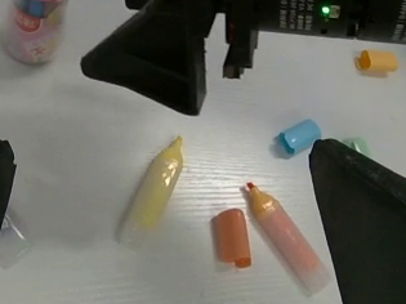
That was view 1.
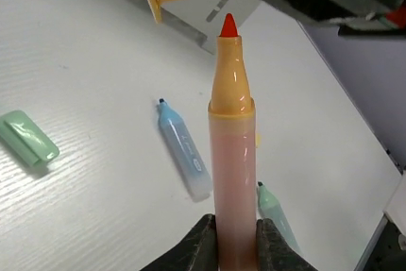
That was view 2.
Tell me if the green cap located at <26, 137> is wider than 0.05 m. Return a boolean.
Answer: False
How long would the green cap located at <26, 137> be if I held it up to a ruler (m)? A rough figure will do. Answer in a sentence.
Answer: Judging from the image, the green cap located at <26, 137> is about 0.04 m long.
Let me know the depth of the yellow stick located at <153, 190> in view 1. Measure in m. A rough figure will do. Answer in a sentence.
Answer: The image puts the yellow stick located at <153, 190> in view 1 at a depth of 0.39 m.
